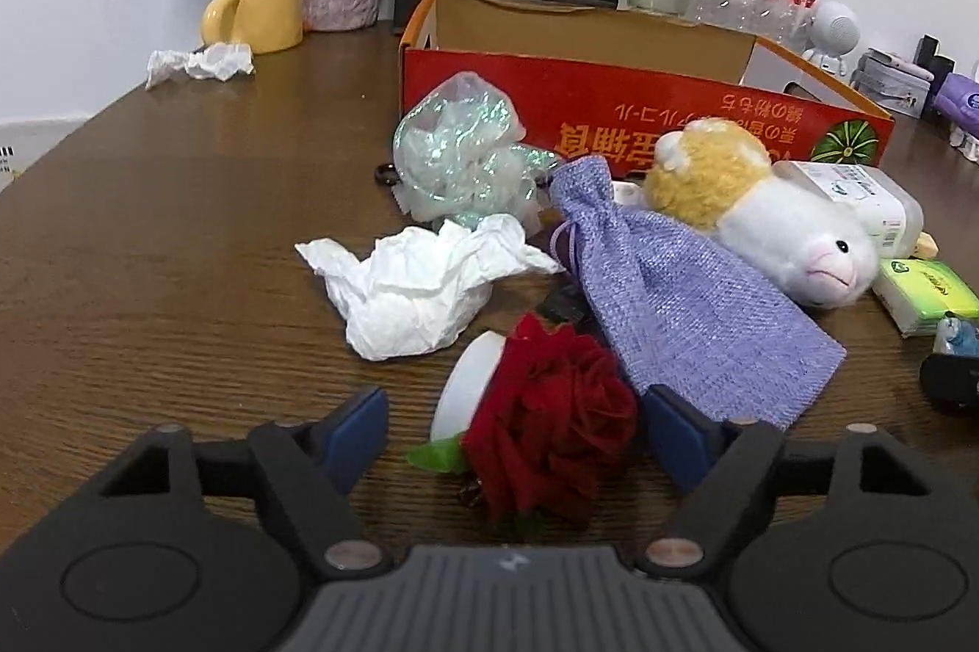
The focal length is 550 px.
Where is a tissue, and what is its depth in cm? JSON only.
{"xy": [422, 283], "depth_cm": 17.8}
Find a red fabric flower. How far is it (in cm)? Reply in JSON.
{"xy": [553, 422], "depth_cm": 12.9}
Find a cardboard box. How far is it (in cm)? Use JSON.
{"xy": [590, 78], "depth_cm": 28.0}
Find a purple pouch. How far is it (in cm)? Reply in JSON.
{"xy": [969, 104], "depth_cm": 54.1}
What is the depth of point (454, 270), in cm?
18.0
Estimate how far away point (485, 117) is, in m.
0.22
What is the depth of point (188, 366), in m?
0.17
